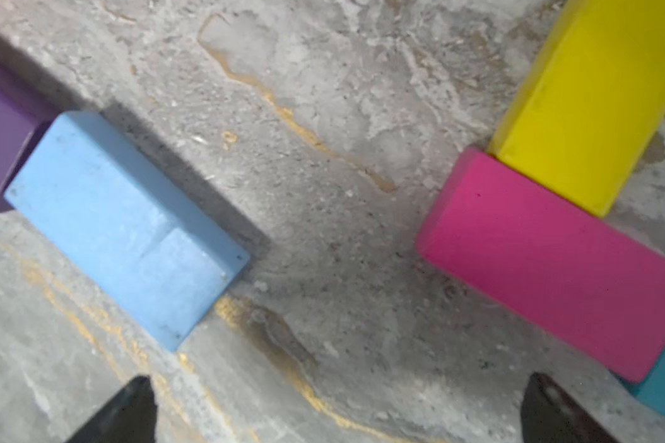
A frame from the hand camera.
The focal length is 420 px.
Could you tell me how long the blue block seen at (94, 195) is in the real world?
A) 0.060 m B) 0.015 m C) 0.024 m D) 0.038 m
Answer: A
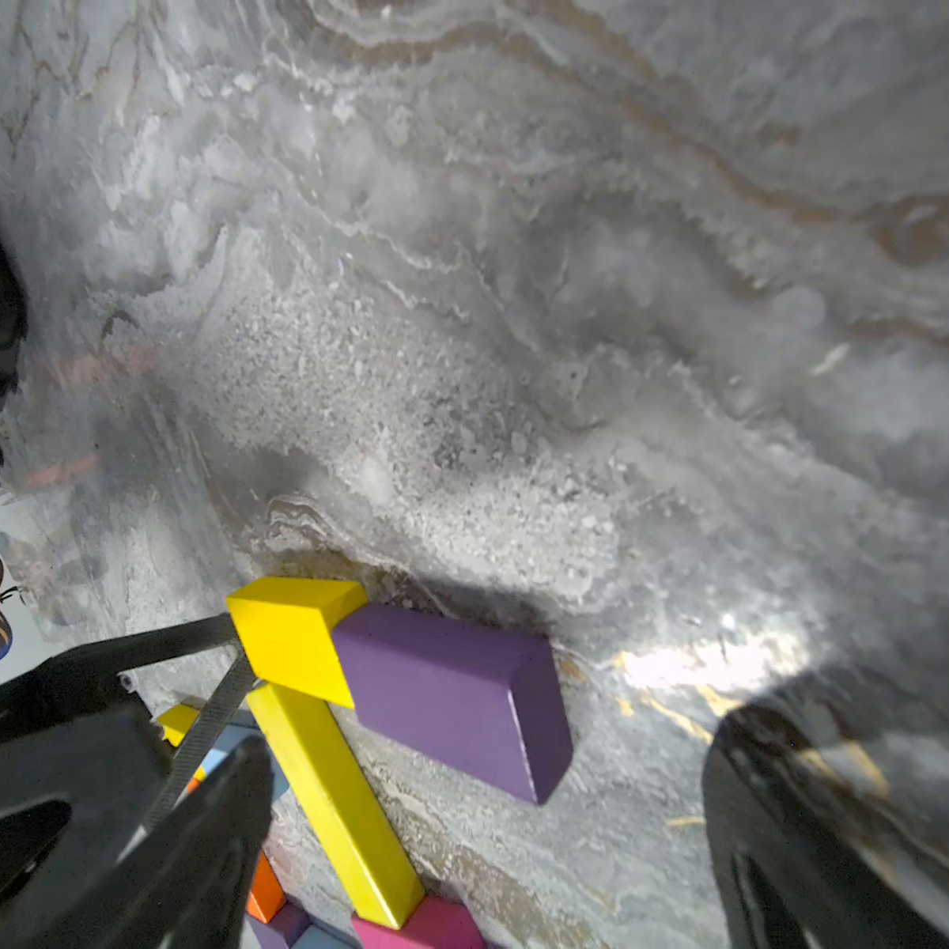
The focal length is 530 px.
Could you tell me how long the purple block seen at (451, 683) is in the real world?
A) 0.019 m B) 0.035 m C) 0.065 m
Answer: C
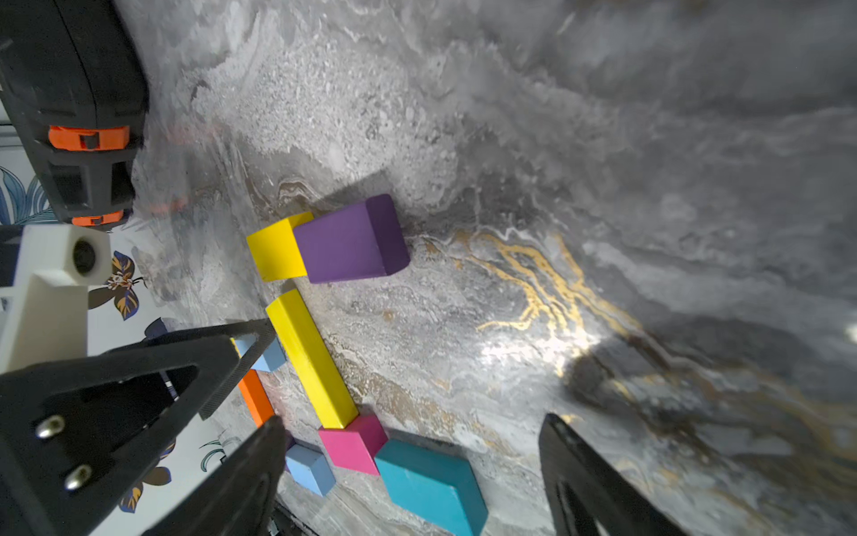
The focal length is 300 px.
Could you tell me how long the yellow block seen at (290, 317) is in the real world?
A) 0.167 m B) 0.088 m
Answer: B
